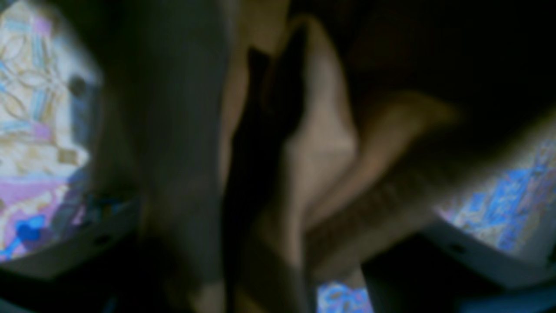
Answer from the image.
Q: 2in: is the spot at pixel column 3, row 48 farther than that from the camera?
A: yes
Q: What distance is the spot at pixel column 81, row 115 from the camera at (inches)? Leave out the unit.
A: 4.2
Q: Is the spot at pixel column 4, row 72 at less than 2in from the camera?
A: no
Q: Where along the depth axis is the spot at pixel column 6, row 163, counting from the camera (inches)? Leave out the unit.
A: 4.1
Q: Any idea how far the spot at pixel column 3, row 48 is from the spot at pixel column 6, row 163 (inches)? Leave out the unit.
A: 1.9
